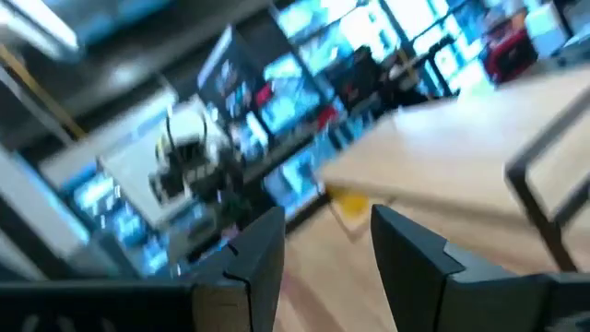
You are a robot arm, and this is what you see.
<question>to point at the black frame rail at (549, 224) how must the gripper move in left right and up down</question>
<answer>right 12.4 centimeters / down 2.9 centimeters</answer>
